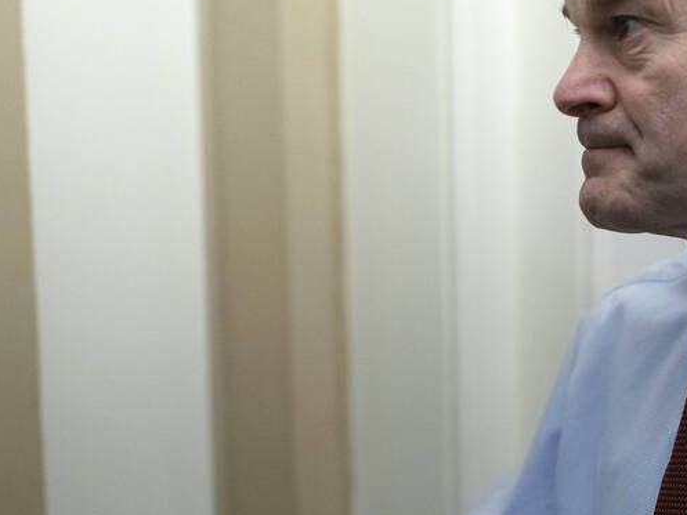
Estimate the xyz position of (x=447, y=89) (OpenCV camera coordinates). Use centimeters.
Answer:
(12, -19, 148)

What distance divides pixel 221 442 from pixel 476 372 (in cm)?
30

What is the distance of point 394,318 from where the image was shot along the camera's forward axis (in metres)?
1.51

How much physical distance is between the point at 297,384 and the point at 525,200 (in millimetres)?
336

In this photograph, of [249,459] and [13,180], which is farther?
[249,459]

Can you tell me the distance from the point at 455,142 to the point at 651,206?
1.87 feet

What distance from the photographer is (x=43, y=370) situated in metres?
1.31

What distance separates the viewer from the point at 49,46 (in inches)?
51.5

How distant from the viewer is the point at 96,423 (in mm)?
1356

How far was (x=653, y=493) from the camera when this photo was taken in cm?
98

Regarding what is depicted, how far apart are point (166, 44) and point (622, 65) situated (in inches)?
25.5

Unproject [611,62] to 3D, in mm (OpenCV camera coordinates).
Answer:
(191, -139, 944)

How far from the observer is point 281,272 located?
1.50 metres

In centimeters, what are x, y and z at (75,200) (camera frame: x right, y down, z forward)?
(-26, -5, 134)

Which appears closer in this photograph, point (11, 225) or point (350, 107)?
point (11, 225)

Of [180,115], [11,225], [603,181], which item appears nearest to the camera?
[603,181]

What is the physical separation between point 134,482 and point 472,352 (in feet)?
1.32

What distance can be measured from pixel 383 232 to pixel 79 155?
0.35 meters

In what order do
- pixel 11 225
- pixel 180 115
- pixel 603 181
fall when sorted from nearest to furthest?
pixel 603 181
pixel 11 225
pixel 180 115

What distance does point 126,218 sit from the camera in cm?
140

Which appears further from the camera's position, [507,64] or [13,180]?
[507,64]

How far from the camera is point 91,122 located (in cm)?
136

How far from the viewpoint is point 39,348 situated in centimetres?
125
